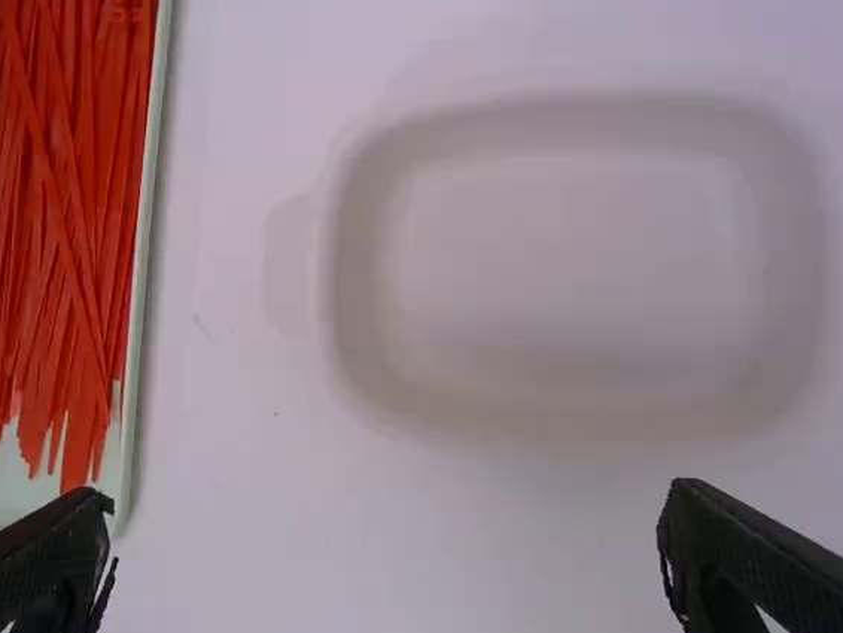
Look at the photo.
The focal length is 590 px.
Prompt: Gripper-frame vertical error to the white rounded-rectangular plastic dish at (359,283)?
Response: 1.4 in down

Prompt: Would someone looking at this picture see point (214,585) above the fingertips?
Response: Nope

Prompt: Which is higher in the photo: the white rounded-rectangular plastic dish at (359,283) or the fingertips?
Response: The white rounded-rectangular plastic dish at (359,283)

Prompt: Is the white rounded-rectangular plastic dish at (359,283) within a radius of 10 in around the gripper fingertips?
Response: Yep

